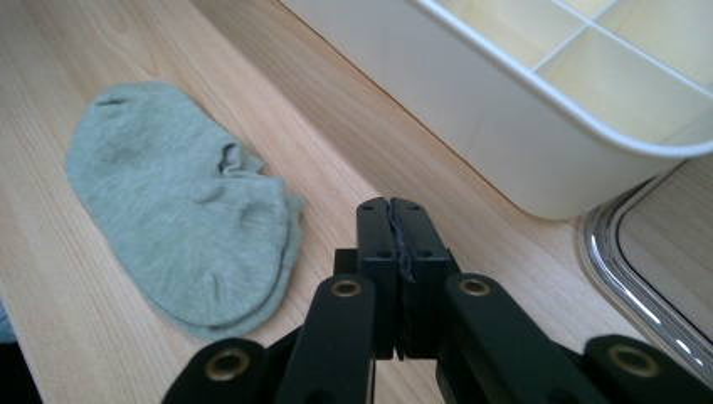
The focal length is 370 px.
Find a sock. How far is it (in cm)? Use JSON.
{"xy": [194, 216], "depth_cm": 17.8}
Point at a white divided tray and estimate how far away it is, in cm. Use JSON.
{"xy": [512, 96], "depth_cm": 12.0}
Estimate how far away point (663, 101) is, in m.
0.15
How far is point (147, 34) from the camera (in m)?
0.24
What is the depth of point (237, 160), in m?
0.19
